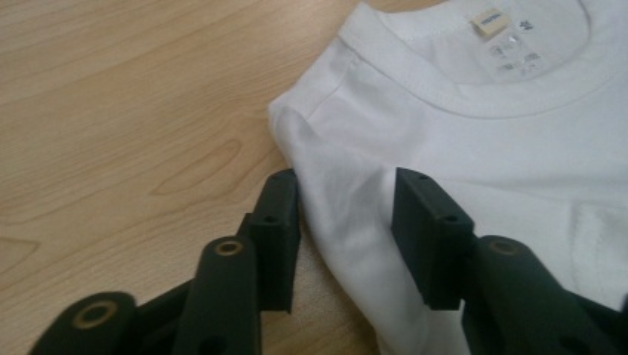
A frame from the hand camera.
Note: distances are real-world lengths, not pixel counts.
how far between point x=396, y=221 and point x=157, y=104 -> 10.3 cm
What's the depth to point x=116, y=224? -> 10.8 cm
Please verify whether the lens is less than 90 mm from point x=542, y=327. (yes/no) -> Yes
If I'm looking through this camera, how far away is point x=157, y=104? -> 12.9 cm
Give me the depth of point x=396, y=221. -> 9.2 cm
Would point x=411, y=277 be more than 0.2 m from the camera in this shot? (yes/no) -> No
